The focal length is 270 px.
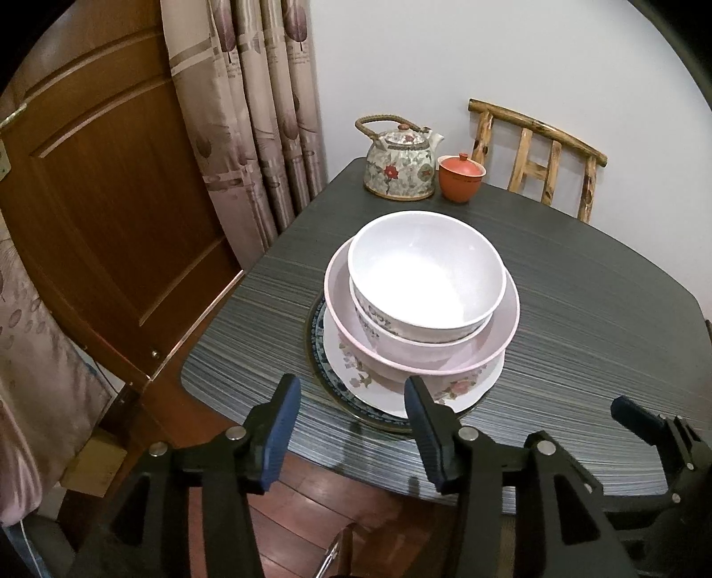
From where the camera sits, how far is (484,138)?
52.6 cm

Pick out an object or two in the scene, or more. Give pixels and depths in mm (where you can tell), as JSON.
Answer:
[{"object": "dark-rimmed plate", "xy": [316, 329], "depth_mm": 265}, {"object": "wooden chair", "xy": [552, 172], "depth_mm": 497}, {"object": "white bowl", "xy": [425, 278], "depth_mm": 230}, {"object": "flowered white plate", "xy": [370, 383], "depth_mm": 221}, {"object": "wooden door", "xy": [111, 200]}, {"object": "flowered teapot", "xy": [401, 167], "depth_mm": 405}]

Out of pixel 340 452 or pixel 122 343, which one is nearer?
pixel 340 452

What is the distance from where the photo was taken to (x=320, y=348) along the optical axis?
0.824ft

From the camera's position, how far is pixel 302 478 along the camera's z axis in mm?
630

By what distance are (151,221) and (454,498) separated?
0.899 metres

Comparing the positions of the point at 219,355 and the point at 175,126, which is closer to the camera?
the point at 219,355

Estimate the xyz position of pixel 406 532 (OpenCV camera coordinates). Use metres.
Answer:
(0.148, 0.601, 0.529)

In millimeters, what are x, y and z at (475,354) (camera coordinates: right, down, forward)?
(97, 37, 195)

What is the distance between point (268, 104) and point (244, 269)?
0.636 metres

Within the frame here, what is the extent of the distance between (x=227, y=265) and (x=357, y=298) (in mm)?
957

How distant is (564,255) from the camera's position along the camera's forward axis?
0.371 meters

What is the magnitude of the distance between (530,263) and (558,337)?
13.3 cm

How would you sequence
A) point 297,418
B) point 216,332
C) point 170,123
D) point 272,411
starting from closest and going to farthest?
point 272,411 < point 297,418 < point 216,332 < point 170,123

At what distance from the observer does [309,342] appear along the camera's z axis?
0.254 meters

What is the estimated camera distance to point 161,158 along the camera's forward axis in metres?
0.543

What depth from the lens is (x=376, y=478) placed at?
201mm

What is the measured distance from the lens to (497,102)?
0.484m
